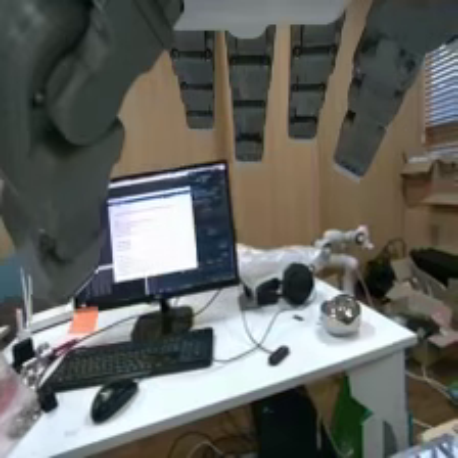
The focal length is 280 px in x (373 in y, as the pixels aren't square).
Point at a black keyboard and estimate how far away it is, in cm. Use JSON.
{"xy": [133, 358], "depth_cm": 77.0}
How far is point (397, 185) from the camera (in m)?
3.054
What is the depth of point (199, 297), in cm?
113.8
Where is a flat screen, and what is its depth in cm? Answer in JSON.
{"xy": [154, 236], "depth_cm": 93.6}
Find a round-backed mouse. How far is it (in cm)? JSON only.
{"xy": [115, 399], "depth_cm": 61.6}
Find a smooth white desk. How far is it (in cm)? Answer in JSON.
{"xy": [230, 393], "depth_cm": 62.2}
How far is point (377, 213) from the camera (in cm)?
303.8
